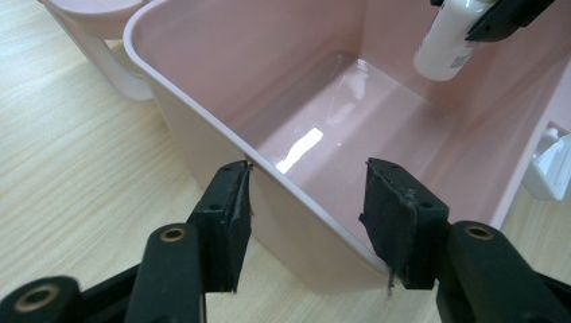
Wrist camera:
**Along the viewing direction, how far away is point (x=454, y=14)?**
Approx. 15.8 cm.

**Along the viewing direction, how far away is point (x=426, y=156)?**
Approx. 25.5 cm.

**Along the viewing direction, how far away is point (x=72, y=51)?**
Approx. 27.9 cm.

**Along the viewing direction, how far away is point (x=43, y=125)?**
Approx. 23.8 cm.

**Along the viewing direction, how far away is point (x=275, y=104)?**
Approx. 26.7 cm.

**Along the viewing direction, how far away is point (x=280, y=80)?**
Approx. 26.3 cm.

